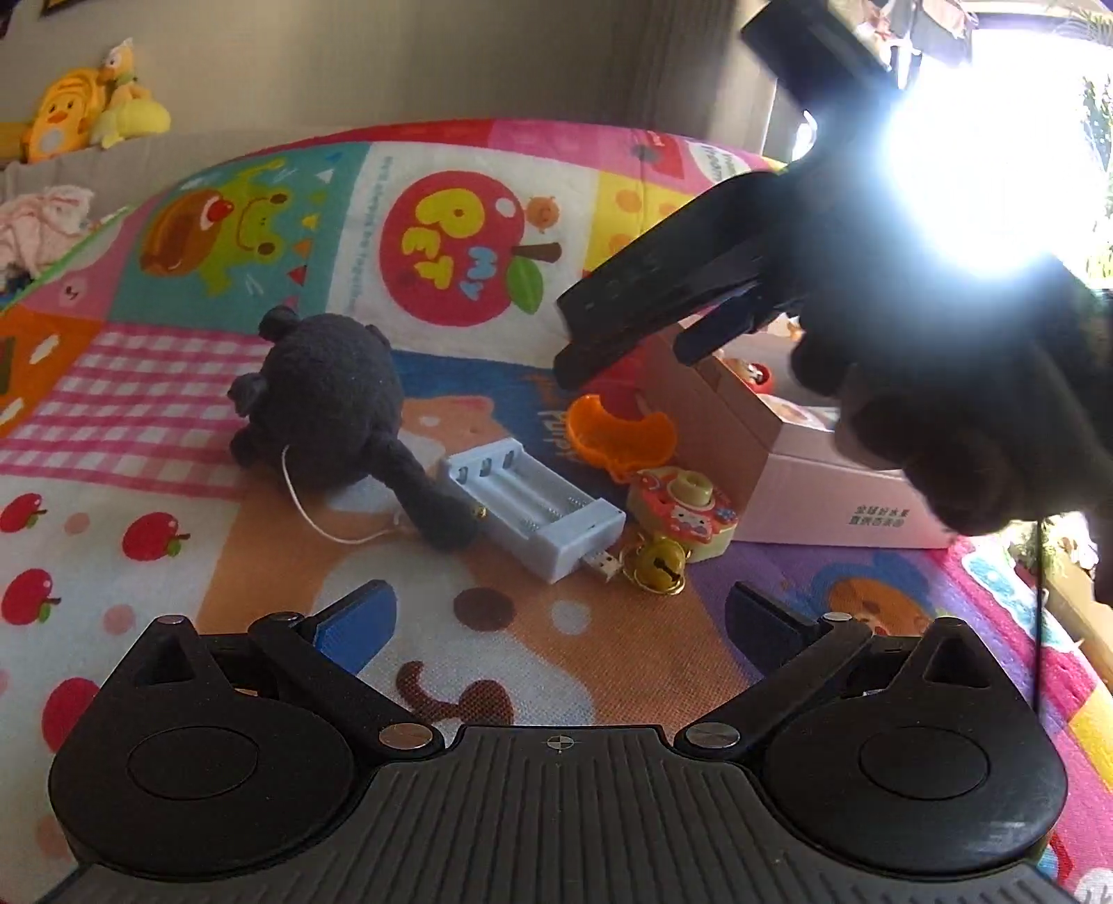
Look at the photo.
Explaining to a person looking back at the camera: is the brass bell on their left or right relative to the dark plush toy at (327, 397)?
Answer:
left
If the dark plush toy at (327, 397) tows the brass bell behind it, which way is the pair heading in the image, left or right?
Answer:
left
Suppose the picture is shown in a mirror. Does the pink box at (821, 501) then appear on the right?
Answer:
no
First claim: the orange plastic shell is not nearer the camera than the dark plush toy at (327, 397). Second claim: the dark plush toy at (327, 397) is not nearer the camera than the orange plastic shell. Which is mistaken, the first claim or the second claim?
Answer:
the second claim
